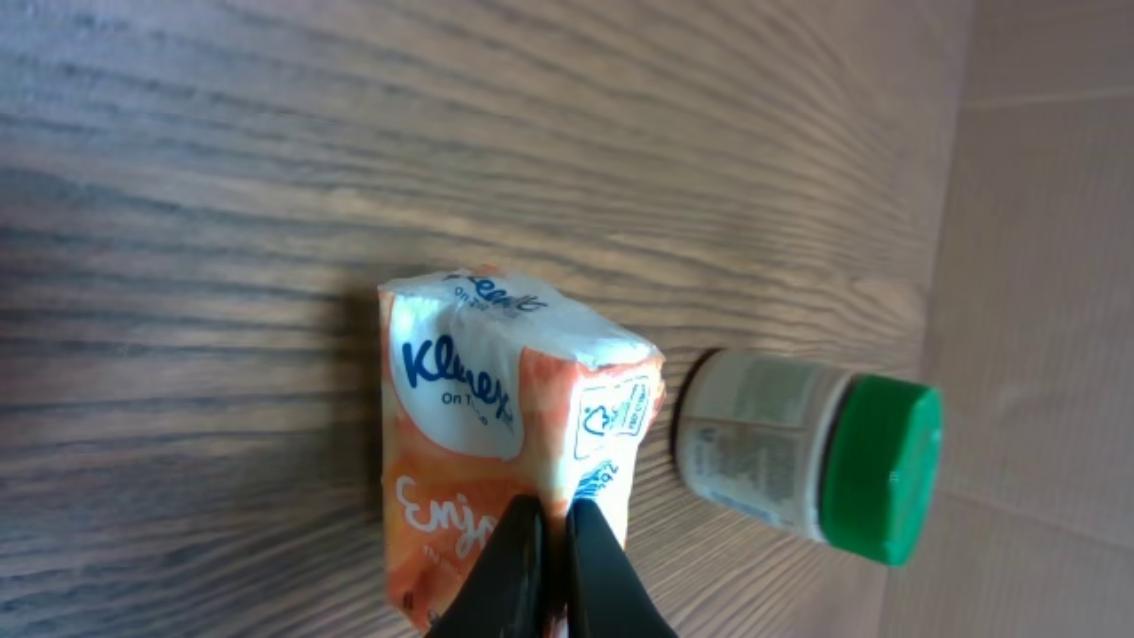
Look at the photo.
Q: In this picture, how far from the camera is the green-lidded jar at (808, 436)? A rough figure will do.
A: 8 in
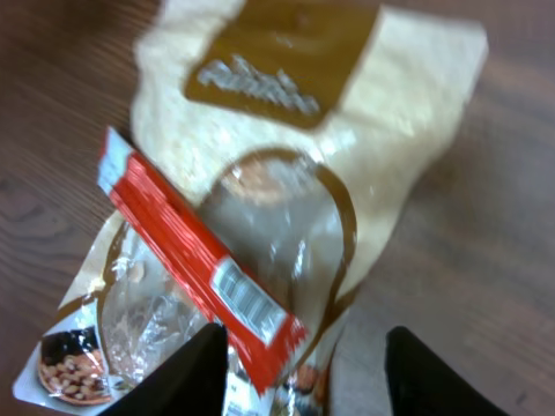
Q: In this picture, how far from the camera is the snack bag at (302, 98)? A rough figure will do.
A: 6 in
